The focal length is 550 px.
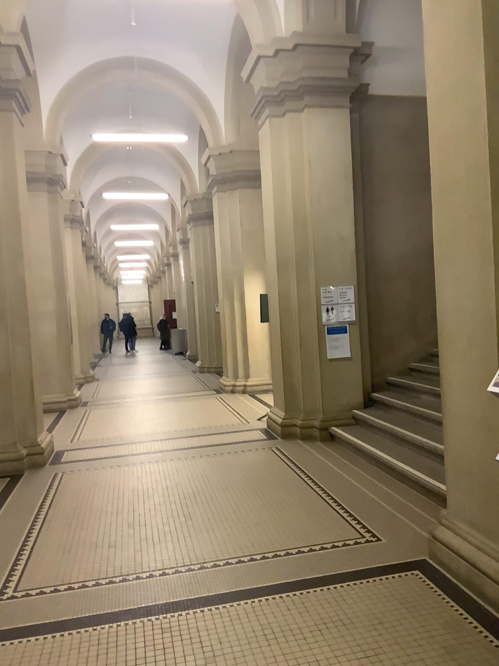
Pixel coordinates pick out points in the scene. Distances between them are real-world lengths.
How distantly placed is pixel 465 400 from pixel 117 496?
3086 millimetres

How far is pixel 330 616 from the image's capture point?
280cm

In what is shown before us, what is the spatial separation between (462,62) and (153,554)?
3.45 m

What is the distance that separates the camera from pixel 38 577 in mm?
3398

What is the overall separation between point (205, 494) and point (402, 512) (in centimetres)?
166

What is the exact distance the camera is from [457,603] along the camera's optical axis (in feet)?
9.36

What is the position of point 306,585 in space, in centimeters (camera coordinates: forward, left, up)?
(312, -33, -147)

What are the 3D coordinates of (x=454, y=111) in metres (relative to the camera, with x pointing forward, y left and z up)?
(2.94, -1.10, 1.14)

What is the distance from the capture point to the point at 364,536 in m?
3.74

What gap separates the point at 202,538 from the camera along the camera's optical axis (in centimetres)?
386

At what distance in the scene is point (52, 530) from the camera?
162 inches

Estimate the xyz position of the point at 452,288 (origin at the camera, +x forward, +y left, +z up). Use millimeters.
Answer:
(3123, -1154, 209)

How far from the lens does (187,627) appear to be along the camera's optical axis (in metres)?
2.77

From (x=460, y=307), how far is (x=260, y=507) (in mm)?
2302

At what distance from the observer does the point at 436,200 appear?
3.12 metres

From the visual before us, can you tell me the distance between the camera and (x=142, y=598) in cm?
309
